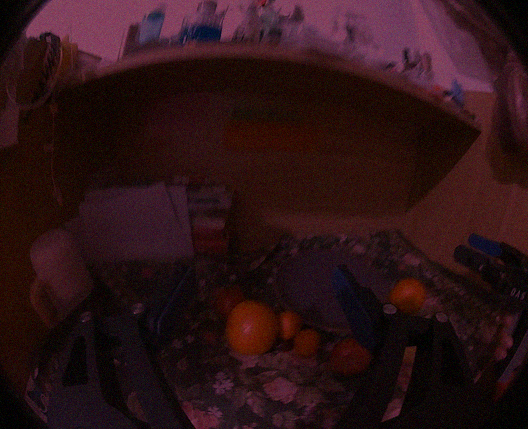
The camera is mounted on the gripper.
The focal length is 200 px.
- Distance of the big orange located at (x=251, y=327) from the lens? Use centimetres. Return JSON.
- {"answer_cm": 19.0}
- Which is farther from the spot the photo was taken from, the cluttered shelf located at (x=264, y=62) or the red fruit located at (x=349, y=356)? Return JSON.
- {"answer": "cluttered shelf"}
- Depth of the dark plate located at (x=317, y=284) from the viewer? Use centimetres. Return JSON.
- {"answer_cm": 32.3}
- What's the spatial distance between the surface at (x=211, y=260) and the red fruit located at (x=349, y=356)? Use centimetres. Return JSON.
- {"answer_cm": 26.0}
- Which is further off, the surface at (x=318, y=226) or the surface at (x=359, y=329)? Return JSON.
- {"answer": "surface at (x=318, y=226)"}
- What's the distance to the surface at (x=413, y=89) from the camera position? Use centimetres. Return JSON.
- {"answer_cm": 18.4}
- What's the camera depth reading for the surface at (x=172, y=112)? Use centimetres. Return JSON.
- {"answer_cm": 35.8}
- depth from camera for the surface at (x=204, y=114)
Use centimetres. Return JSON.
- {"answer_cm": 37.1}
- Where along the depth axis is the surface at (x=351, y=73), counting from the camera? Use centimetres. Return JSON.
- {"answer_cm": 18.4}
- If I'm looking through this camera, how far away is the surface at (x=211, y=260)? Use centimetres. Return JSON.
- {"answer_cm": 33.4}
